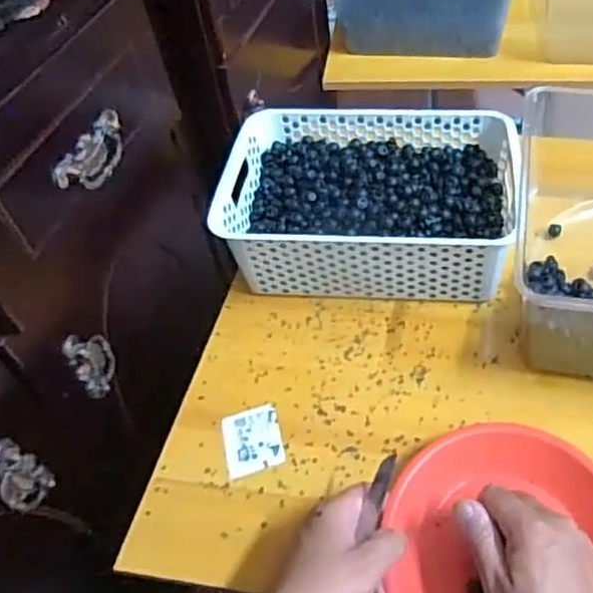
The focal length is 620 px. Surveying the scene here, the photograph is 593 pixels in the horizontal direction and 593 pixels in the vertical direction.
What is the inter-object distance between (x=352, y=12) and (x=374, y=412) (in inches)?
25.42

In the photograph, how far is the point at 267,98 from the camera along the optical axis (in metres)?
0.899

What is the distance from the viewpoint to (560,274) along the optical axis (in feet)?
2.085

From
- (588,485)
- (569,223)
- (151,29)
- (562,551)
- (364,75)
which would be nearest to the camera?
(562,551)

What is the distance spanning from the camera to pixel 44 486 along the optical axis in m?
0.604

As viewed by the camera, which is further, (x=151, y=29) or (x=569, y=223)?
(x=569, y=223)

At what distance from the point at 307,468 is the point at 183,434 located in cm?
12.2

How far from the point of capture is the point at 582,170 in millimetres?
752

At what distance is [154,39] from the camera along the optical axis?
24.39 inches

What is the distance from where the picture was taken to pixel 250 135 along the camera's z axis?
2.349 ft

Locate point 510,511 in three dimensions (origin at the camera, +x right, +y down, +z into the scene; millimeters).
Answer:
(153, 152, 450)

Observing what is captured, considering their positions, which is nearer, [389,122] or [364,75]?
[389,122]

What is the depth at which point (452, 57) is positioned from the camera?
0.938 metres

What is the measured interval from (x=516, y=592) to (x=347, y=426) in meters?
0.210

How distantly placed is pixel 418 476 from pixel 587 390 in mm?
184

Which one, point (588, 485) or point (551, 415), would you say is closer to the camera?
point (588, 485)

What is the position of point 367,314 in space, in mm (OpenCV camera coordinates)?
(77, 18, 661)

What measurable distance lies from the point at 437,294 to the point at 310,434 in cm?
19.0

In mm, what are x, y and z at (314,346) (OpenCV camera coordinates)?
(21, 50, 651)

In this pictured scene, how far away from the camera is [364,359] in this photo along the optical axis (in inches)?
24.88

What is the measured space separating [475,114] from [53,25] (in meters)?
0.434

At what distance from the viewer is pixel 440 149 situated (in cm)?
69.9

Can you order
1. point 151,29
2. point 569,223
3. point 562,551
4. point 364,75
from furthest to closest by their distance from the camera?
point 364,75
point 569,223
point 151,29
point 562,551
